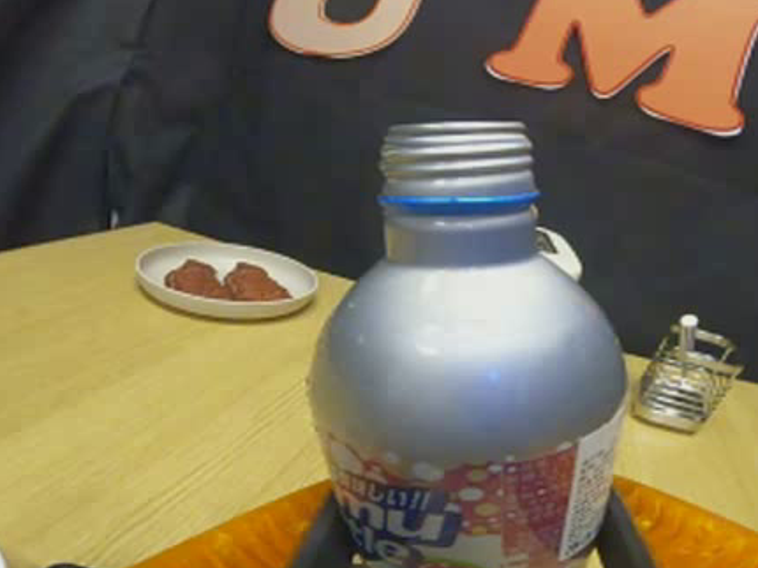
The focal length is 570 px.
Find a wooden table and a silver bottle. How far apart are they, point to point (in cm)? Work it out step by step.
Wooden table: at (22, 403), depth ~ 31.7 cm
Silver bottle: at (468, 403), depth ~ 9.6 cm
Difference across the image ~ 34.0 cm
Depth difference = 31.7 - 9.6 = 22.1 cm
Straight-line distance = sqrt(difference across the image**2 + depth difference**2) = sqrt(34.0**2 + 22.1**2) = 40.6 cm
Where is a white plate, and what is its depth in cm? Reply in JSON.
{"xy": [228, 279], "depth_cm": 67.4}
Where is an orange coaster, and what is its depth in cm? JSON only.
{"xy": [711, 551], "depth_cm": 10.0}
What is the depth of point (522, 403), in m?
0.097
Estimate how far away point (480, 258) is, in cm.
10.5
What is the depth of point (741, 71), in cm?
74.2
